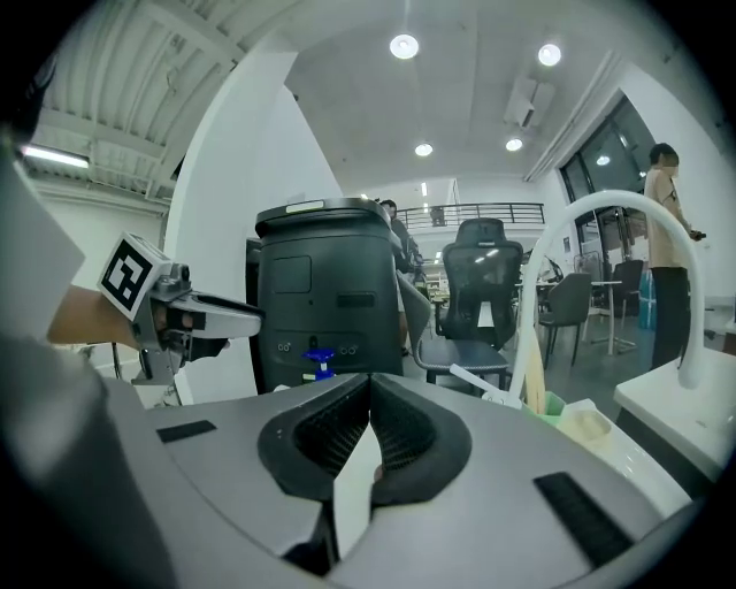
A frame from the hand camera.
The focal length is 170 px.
How far is the spot at x=398, y=142 from where the picture was taken?
a. 425 cm
b. 617 cm
Answer:
a. 425 cm
What's the distance to the spot at x=453, y=206 from the camera position?
a. 1118 cm
b. 516 cm
Answer:
b. 516 cm
What's the range from the camera to the spot at x=343, y=154?
a. 474 cm
b. 800 cm
Answer:
a. 474 cm
The spot at x=373, y=147 and the spot at x=343, y=154: distance?
a. 151 cm
b. 99 cm
Answer:
b. 99 cm
